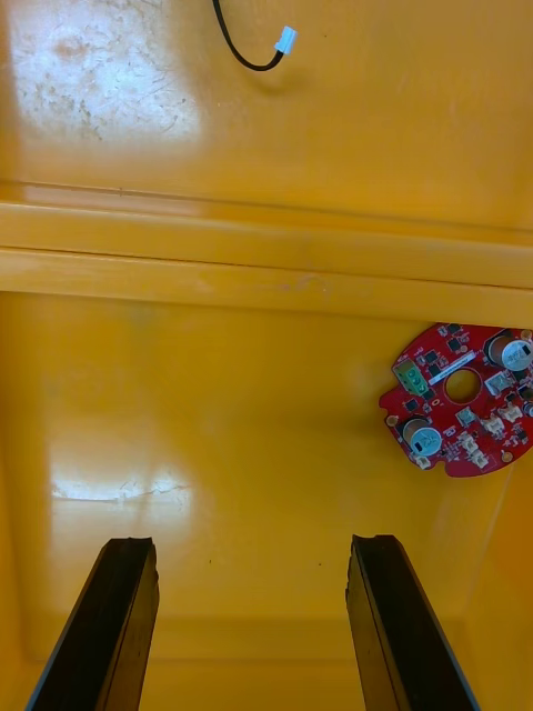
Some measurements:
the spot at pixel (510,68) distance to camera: 194 mm.
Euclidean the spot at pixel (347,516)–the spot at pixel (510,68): 249 mm.
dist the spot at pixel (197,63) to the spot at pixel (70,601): 316 mm.
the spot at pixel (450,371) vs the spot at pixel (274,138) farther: The spot at pixel (450,371).
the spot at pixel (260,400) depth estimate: 240 mm.
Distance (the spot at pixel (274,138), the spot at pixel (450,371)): 150 mm.
